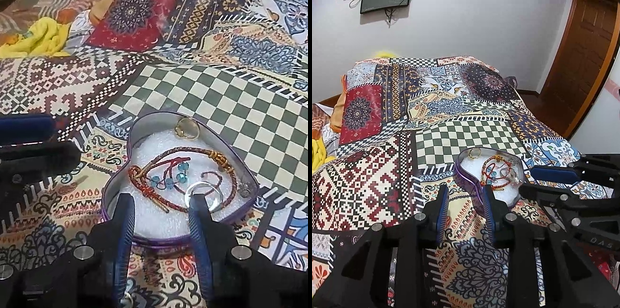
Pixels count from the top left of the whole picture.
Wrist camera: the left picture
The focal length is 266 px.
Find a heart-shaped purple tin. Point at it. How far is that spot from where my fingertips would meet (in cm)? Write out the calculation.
Where the fingertips would meet: at (160, 210), depth ~ 12.9 cm
Heart-shaped purple tin: at (251, 193), depth ~ 16.0 cm
Forward = object depth - fingertip depth = 16.0 - 12.9 = 3.1 cm
Right of the fingertips ~ 5.9 cm
Down from the fingertips ~ 0.0 cm
Straight-line distance = sqrt(forward**2 + right**2 + down**2) = sqrt(3.1**2 + 5.9**2 + 0.0**2) = 6.7 cm
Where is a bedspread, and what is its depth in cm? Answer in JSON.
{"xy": [252, 112], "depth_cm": 23.3}
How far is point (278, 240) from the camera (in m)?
0.17
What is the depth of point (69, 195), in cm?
19.2
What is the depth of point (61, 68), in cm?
28.4
